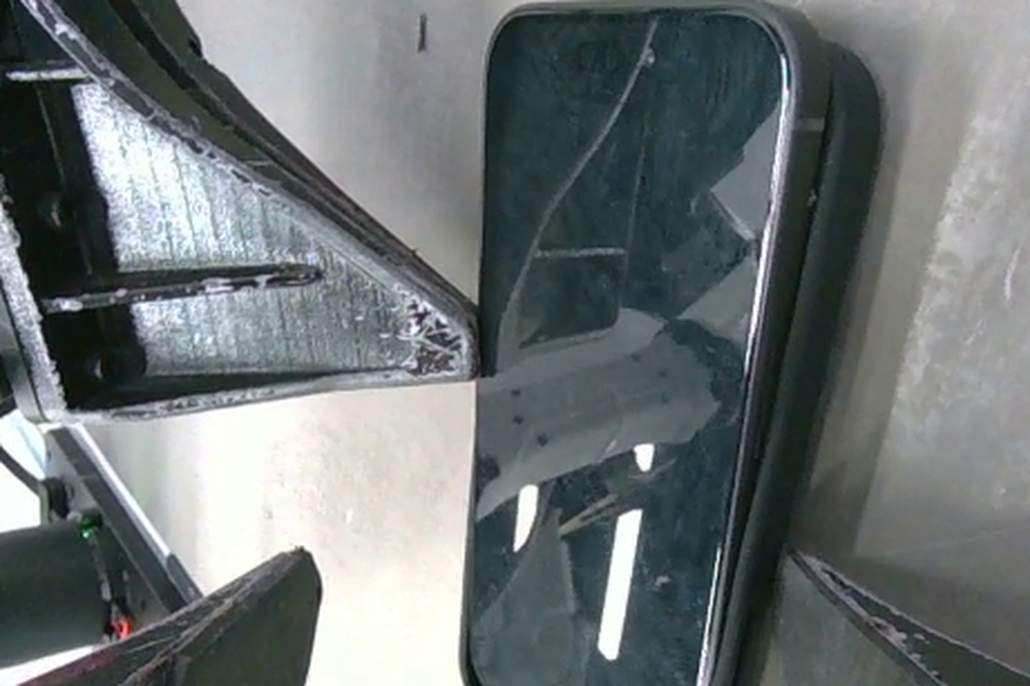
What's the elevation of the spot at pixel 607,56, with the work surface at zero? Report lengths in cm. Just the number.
2.0
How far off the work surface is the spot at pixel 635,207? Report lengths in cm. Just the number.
2.0
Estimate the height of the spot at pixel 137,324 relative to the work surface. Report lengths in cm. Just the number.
6.9
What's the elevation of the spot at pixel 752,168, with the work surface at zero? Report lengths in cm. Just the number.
2.0
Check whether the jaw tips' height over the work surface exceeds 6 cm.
No.
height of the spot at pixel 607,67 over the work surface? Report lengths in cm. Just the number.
2.0
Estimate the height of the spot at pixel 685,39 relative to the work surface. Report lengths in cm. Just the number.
2.0
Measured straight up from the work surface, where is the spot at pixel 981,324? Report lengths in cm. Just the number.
0.0
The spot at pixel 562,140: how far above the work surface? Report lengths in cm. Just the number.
2.0
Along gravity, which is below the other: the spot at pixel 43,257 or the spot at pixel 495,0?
spot at pixel 495,0
